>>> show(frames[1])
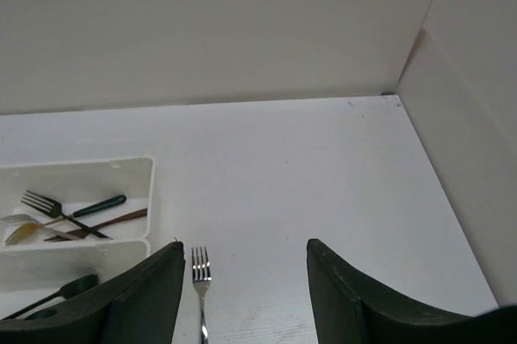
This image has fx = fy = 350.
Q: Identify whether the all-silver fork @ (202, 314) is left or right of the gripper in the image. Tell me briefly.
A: Left!
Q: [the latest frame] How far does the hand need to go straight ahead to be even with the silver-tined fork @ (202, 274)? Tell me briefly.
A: The silver-tined fork @ (202, 274): 0.158 metres.
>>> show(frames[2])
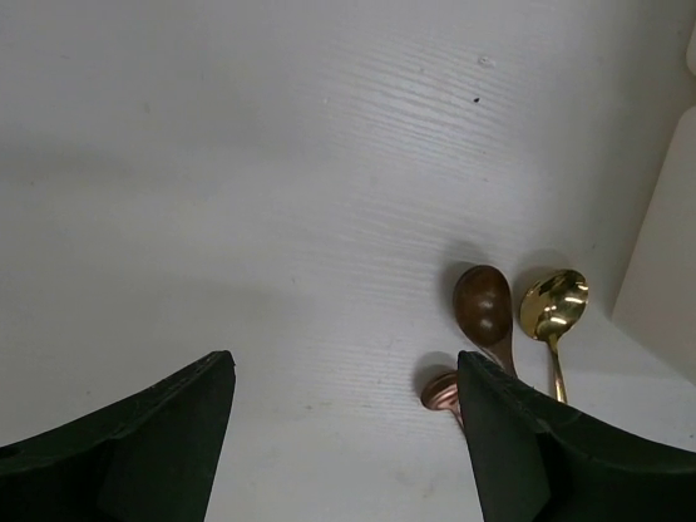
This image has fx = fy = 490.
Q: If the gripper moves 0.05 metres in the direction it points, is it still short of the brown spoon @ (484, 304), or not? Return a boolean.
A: true
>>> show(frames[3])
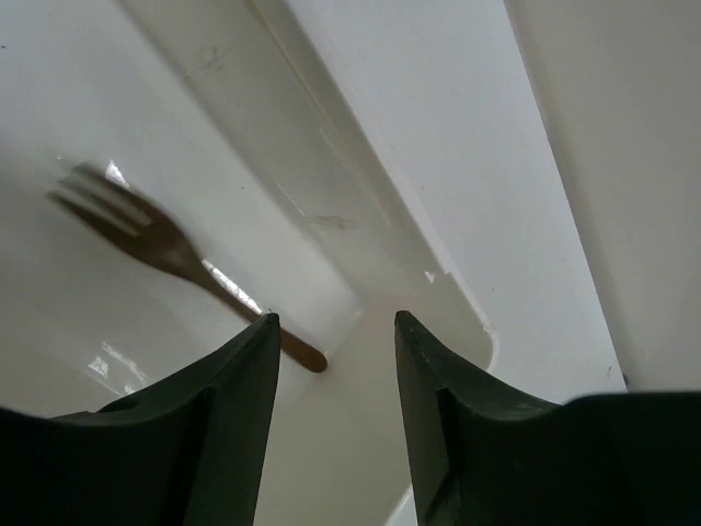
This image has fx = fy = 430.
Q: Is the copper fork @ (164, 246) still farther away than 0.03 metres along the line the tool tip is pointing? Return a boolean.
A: true
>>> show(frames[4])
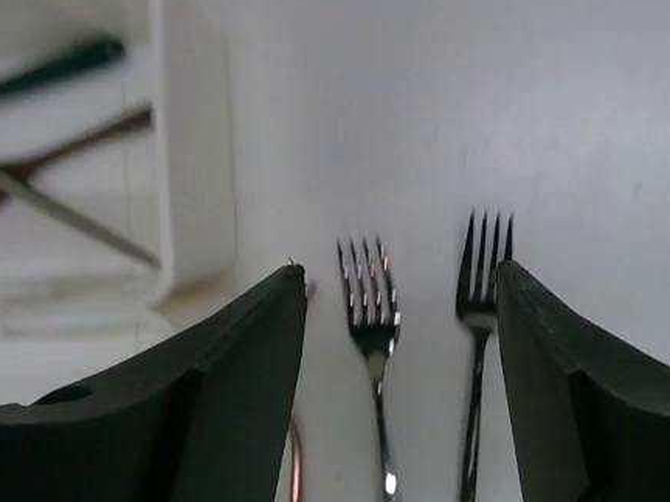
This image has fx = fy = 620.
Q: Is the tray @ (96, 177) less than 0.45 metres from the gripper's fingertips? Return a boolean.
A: true
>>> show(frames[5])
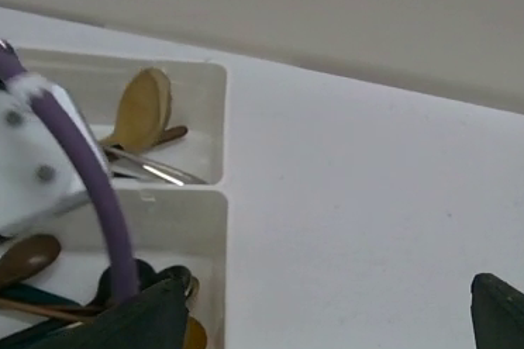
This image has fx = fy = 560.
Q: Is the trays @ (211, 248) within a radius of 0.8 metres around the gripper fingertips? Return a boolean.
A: true
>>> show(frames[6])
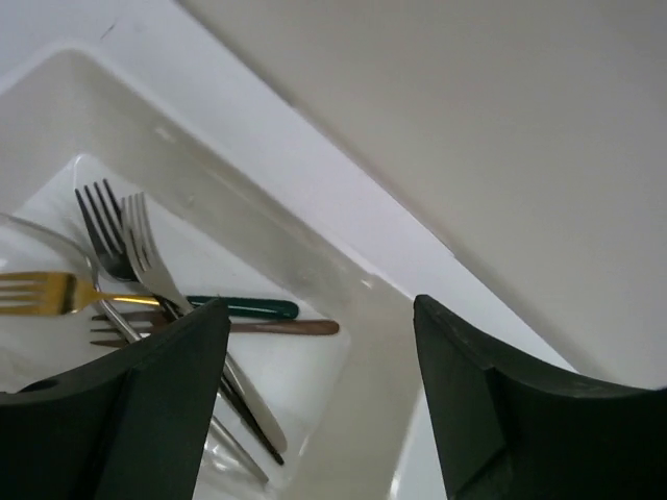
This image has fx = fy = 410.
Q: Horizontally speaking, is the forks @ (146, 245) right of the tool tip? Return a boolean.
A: false
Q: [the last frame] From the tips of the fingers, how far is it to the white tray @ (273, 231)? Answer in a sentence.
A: Distance is 0.116 metres.
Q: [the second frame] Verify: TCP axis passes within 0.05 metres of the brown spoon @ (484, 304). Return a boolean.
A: false
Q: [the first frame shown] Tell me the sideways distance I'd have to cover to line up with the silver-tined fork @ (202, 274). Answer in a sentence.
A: It comes to 0.073 metres left.
